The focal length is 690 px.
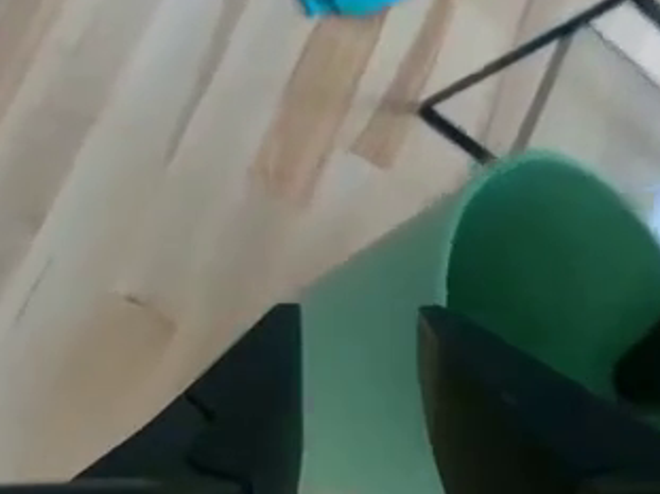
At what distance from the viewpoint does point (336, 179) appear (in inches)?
17.14

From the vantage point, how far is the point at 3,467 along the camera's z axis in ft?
1.126

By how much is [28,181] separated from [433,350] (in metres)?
0.318

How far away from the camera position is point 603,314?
0.621 ft

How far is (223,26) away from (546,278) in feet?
0.951

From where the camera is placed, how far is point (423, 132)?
465mm

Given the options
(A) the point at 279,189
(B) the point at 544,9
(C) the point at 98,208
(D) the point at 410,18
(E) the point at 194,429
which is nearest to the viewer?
(E) the point at 194,429

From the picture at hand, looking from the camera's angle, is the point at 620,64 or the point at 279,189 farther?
the point at 279,189

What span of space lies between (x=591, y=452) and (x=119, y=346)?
0.337 m

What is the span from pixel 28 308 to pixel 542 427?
33.5 cm

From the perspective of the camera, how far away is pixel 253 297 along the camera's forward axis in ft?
1.328

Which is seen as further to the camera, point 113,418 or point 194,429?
point 113,418

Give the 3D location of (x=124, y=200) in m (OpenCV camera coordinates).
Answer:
(-0.115, -0.026, 0.381)

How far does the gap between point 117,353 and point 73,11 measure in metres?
0.193

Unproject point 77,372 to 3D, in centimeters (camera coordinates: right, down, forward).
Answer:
(-13.2, 6.5, 36.2)

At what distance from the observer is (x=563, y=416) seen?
73mm

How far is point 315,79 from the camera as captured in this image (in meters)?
0.438

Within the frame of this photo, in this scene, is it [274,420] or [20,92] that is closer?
[274,420]

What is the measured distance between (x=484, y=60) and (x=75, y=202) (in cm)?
29.8

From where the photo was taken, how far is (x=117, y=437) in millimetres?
367

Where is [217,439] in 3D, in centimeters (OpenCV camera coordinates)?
(-1.0, 1.8, 6.4)

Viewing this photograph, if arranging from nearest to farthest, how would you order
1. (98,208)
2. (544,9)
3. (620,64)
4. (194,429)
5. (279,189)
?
1. (194,429)
2. (620,64)
3. (98,208)
4. (279,189)
5. (544,9)

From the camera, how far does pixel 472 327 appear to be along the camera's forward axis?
0.327 feet
